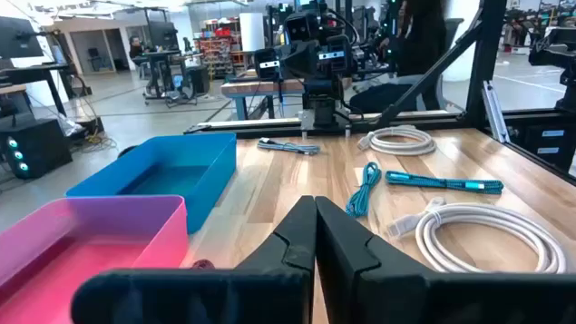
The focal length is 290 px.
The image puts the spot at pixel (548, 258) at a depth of 30.5 centimetres.
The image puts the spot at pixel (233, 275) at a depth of 3.5 centimetres.
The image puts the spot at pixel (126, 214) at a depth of 37.9 centimetres.
